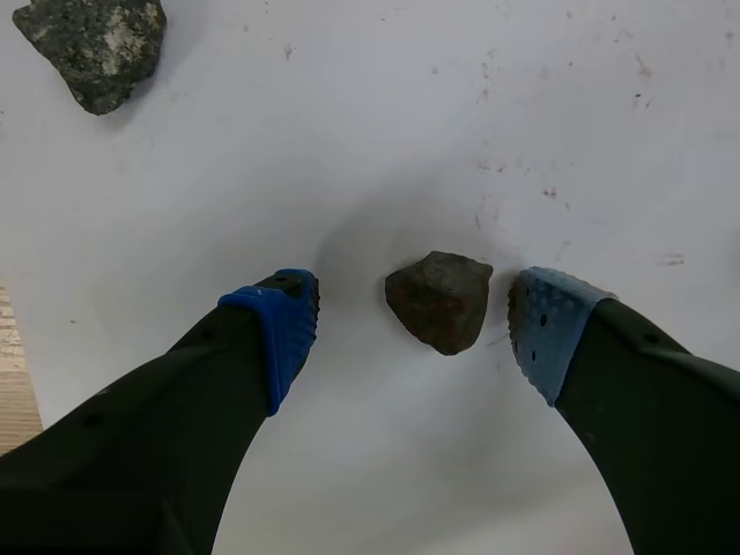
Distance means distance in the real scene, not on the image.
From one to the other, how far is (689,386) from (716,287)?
57mm

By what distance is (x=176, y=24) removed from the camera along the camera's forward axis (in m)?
0.097

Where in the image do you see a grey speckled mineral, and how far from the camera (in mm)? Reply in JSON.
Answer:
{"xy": [93, 45], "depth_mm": 85}

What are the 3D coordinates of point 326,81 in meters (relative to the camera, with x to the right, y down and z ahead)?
(-0.010, -0.045, 0.100)

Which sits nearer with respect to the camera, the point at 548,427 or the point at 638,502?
the point at 638,502

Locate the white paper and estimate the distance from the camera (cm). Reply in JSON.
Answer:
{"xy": [602, 127], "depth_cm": 10.1}

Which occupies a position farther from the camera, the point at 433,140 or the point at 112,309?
the point at 112,309

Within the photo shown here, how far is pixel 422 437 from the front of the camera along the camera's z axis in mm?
139

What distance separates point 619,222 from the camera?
0.109 m

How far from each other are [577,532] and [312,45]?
0.167 metres

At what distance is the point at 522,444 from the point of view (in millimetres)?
138

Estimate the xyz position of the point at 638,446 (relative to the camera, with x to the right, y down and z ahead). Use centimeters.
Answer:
(5.0, 3.0, 8.5)

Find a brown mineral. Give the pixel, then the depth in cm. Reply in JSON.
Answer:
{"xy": [442, 298], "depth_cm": 10.0}

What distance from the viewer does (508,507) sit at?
5.87 inches

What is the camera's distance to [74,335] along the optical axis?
130mm

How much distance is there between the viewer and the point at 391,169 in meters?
0.107

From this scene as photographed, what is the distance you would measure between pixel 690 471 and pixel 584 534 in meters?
0.097

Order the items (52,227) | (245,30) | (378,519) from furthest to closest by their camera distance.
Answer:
(378,519) → (52,227) → (245,30)

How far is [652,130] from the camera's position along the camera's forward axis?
0.330ft
